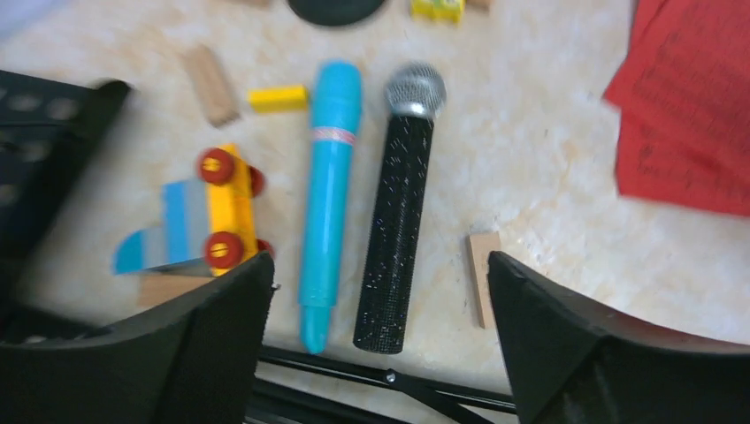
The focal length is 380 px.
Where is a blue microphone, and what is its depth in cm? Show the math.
Pixel: (337, 94)
Opposite edges: (319, 353), (340, 61)
Apparent size = sqrt((340 - 319)^2 + (353 - 61)^2) = 293 px
Actual size: about 23.6 cm
Distance from the camera = focal length * actual size / apparent size = 380 * 23.6 / 293 = 30.6 cm
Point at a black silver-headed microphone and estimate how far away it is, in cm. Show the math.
Pixel: (415, 90)
Opposite edges: (371, 350), (421, 63)
Apparent size = sqrt((421 - 371)^2 + (350 - 63)^2) = 291 px
Actual size: about 22.7 cm
Distance from the camera = focal length * actual size / apparent size = 380 * 22.7 / 291 = 29.6 cm
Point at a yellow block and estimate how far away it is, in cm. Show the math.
Pixel: (279, 99)
Opposite edges: (249, 101), (308, 97)
Apparent size = sqrt((308 - 249)^2 + (101 - 97)^2) = 59 px
Actual size: about 5.2 cm
Distance from the camera = focal length * actual size / apparent size = 380 * 5.2 / 59 = 33.5 cm
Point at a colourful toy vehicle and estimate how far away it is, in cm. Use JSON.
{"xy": [204, 233], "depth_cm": 28.6}
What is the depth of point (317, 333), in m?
0.293
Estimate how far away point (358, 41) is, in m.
0.364
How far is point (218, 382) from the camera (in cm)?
9.7
